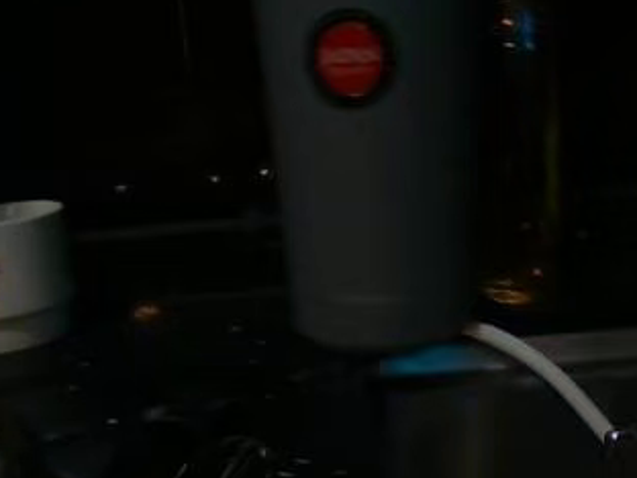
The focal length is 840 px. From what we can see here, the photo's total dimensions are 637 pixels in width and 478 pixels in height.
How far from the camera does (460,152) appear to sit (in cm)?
45.8

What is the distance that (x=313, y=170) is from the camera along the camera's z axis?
0.454 meters

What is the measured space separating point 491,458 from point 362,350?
0.099 m

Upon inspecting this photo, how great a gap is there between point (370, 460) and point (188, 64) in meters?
0.338

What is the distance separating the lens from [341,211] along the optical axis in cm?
45.4

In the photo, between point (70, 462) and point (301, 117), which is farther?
point (301, 117)

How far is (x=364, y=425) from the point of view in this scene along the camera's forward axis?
38.5 cm

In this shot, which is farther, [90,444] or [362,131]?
[362,131]

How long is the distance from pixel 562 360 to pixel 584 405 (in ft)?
0.113

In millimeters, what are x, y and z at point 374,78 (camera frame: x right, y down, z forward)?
(29, -82, 428)

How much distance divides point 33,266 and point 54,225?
0.030 m

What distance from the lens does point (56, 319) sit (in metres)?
0.541

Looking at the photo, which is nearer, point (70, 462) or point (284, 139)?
point (70, 462)

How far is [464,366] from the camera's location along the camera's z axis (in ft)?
1.612

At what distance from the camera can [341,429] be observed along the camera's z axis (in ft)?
1.256

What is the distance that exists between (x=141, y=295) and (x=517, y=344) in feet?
0.898

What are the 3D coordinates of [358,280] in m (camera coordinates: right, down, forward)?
(0.023, 0.023, 0.462)

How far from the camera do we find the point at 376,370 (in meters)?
0.484

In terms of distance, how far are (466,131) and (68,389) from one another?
0.870 ft

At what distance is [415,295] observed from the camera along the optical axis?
18.36 inches

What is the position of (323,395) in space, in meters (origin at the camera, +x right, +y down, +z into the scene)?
(0.003, 0.081, 0.424)
